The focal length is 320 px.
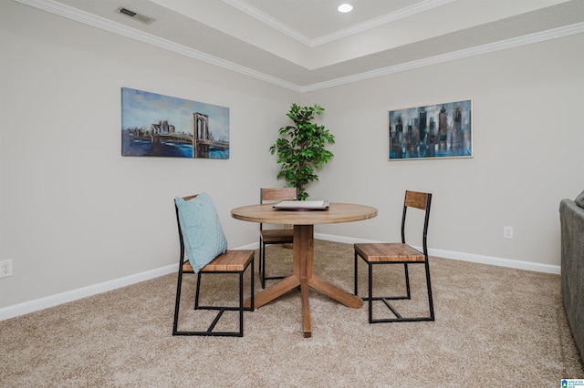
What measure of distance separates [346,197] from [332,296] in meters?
2.23

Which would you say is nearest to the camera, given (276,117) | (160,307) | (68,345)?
(68,345)

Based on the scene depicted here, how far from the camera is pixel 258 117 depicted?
405 cm

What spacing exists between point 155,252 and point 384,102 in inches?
122

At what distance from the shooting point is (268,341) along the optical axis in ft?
5.78

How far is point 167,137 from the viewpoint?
3.02 meters

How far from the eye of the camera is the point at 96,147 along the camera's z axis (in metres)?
2.56

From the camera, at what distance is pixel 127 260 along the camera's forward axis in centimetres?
279

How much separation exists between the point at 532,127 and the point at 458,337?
7.57ft

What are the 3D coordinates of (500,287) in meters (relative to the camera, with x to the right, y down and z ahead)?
(1.68, 0.75, 2.56)

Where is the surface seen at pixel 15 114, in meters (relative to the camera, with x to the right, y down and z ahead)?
(-1.88, -0.54, 2.15)

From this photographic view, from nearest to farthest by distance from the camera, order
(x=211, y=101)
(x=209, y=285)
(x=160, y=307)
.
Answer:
(x=160, y=307)
(x=209, y=285)
(x=211, y=101)

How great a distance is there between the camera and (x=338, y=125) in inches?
170

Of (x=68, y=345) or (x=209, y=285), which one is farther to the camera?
(x=209, y=285)

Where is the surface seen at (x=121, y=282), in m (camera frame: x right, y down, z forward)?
(-1.46, 0.76, 2.72)

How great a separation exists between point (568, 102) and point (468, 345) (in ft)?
8.18

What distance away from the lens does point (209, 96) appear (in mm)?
3438

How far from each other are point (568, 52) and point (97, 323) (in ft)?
14.1

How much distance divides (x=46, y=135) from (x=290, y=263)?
92.5 inches

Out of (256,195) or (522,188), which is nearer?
(522,188)

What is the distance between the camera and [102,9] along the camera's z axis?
2.42m

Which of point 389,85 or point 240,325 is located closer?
point 240,325

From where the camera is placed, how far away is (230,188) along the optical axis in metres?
3.72
